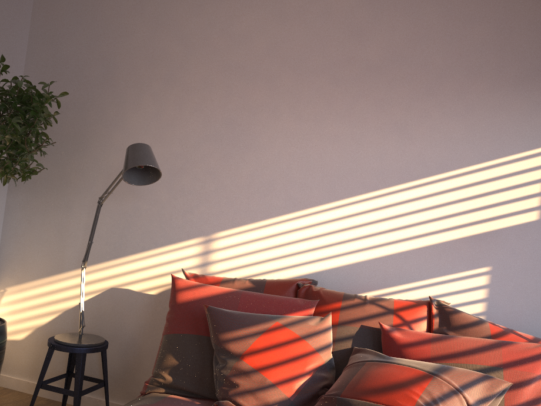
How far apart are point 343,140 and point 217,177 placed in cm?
78

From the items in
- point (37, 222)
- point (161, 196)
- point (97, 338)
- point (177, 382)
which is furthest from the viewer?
point (37, 222)

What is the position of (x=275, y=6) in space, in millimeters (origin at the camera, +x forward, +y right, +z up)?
(3137, 29, 1159)

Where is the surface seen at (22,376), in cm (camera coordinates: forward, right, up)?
(338, -164, -115)

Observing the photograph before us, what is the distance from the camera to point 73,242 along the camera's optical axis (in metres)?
3.37

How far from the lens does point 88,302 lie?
330cm

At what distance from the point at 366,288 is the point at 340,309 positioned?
36 centimetres

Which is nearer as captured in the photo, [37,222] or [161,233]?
[161,233]

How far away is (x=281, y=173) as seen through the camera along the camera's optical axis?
3032 mm

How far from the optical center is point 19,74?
11.7 feet

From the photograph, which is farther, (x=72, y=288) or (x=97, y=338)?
(x=72, y=288)

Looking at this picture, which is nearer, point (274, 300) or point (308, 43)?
point (274, 300)

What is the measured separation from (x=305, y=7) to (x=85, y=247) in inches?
79.1

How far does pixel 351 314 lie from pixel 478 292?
0.72 meters

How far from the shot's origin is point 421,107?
2853 mm

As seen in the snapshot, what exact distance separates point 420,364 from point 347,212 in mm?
1096

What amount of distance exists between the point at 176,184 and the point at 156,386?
4.33 ft

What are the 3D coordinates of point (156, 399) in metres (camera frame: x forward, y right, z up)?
(2.09, -0.46, -0.80)

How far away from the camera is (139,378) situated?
3.15 m

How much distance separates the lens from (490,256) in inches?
106

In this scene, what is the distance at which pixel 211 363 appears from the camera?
2257 mm

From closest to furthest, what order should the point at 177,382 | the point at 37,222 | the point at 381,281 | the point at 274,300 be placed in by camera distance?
the point at 177,382 < the point at 274,300 < the point at 381,281 < the point at 37,222

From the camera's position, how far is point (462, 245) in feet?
8.96
